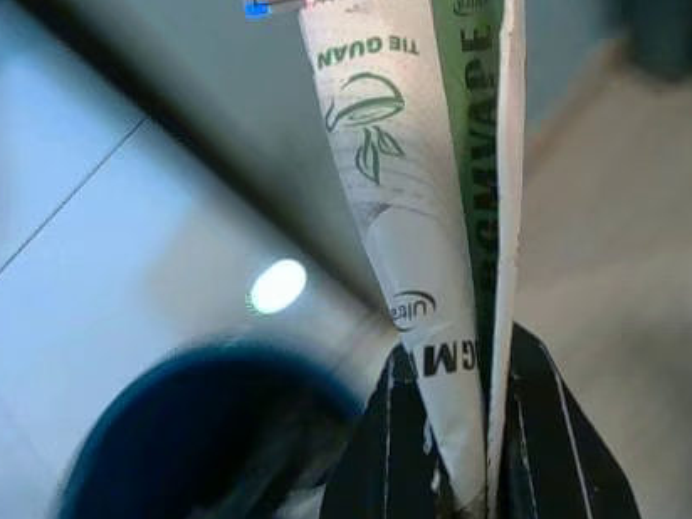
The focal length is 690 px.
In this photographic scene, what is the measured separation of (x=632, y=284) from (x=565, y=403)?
0.740m

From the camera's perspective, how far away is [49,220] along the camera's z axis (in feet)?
3.564

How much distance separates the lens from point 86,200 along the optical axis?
3.528 feet

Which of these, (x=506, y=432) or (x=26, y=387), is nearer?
(x=506, y=432)

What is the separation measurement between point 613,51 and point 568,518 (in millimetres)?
805

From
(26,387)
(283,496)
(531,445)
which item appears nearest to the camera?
(531,445)

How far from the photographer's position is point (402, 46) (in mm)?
93

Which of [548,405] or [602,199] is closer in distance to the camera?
[548,405]

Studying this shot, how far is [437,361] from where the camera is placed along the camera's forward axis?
7.4 centimetres

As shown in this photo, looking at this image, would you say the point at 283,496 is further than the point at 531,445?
Yes

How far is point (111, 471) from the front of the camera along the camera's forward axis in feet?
1.744

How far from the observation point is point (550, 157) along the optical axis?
31.51 inches

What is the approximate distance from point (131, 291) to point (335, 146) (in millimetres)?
942

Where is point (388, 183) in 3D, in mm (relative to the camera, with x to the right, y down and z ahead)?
(5, -9, 82)

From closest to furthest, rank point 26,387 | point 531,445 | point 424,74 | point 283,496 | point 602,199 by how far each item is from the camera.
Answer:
point 531,445 < point 424,74 < point 283,496 < point 602,199 < point 26,387

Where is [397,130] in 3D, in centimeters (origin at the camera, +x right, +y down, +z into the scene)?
(0.7, -1.6, 8.7)

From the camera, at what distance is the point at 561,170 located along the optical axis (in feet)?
2.636

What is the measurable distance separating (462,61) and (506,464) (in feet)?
0.176

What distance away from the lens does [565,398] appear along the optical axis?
0.078m

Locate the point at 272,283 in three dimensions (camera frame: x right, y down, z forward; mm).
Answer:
(-93, 30, 908)

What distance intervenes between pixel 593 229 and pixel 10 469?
0.795 m

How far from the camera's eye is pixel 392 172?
3.28 inches

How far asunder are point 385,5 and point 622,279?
73.3 centimetres
